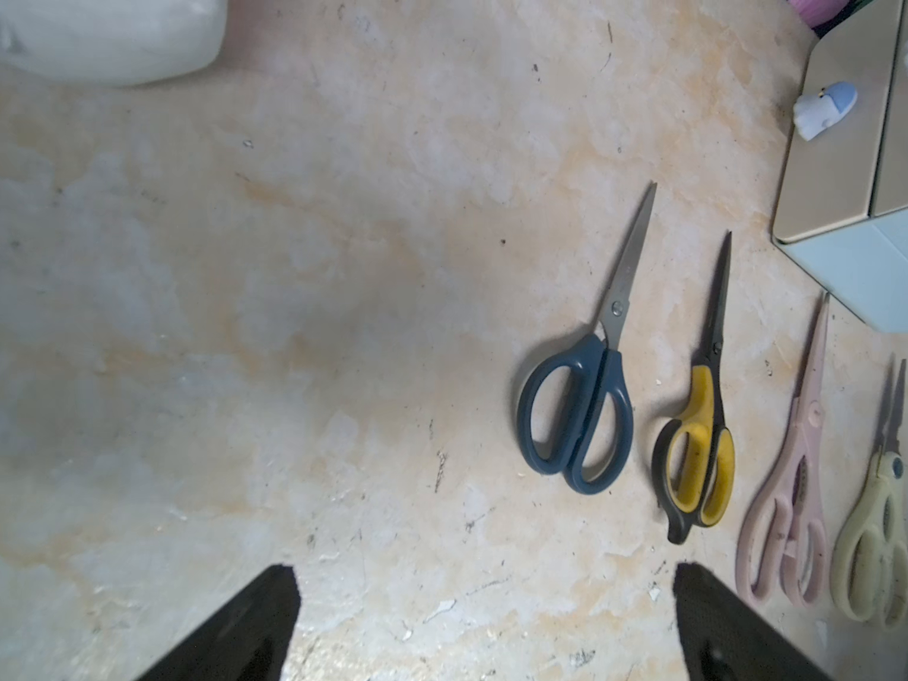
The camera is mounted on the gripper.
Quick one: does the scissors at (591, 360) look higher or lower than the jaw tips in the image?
higher
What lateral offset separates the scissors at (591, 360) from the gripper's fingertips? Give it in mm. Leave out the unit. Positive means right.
47
